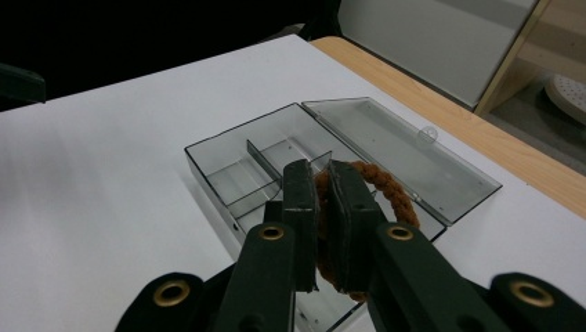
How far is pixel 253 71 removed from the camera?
0.431 meters

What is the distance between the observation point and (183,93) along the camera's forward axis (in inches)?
15.26

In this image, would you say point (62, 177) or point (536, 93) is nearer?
point (62, 177)

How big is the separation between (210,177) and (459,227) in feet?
0.764

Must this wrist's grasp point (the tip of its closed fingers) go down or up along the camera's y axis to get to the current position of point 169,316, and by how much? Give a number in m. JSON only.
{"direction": "down", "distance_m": 0.019}

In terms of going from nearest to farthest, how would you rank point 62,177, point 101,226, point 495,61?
point 101,226, point 62,177, point 495,61

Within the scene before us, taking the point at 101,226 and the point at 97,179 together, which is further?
the point at 97,179

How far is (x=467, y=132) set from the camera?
39.0 centimetres

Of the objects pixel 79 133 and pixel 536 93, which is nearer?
pixel 79 133

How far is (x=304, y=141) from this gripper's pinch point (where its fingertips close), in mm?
218

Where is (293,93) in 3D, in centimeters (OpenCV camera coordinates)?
(0.2, -9.5, 39.7)

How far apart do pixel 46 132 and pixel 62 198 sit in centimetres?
10.9

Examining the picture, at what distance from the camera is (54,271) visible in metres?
0.224

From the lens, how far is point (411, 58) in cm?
147.3

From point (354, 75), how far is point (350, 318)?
0.339 meters

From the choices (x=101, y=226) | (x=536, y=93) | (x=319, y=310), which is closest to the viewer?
(x=319, y=310)

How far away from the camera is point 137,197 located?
0.899 ft

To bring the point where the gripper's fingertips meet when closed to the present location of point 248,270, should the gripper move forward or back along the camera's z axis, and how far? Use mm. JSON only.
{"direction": "back", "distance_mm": 55}

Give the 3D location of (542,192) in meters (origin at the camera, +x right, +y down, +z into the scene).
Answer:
(0.246, 0.027, 0.293)

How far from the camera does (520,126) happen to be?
137.6cm

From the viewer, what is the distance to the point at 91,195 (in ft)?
0.896

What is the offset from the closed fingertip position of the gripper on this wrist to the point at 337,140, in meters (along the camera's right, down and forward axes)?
(0.033, -0.030, 0.167)

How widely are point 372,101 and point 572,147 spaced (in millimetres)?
1429

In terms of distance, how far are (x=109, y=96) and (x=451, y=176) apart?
16.15 inches

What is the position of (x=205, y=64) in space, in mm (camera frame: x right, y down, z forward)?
(-128, -149, 440)

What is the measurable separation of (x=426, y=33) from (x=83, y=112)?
4.652ft

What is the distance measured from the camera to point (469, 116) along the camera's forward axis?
41.1cm
